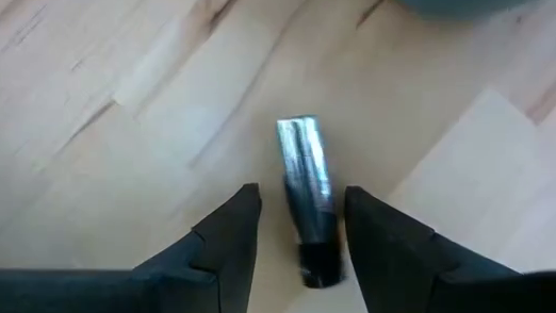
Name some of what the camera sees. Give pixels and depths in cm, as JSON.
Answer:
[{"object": "silvery battery", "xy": [303, 192], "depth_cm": 9.5}]

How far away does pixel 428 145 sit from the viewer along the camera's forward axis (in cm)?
9.9

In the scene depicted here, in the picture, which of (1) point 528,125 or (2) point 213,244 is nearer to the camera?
(2) point 213,244

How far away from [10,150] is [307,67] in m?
0.087

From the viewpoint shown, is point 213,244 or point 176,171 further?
point 176,171

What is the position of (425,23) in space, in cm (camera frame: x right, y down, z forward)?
(4.1, -3.7, 9.6)

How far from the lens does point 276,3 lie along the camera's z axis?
0.094 metres

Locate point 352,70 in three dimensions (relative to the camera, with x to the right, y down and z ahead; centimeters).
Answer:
(2.1, -2.4, 9.7)

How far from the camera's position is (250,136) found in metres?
0.097

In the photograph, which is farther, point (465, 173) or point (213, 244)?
point (465, 173)

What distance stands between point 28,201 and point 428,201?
0.378 feet

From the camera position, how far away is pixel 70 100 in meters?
0.095

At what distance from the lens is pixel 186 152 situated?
0.097m

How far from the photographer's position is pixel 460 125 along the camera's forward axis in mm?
99

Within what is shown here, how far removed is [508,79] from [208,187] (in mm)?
91

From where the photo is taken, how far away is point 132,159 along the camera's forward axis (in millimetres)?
97

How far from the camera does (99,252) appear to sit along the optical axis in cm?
9.9

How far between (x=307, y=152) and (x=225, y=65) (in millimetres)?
33
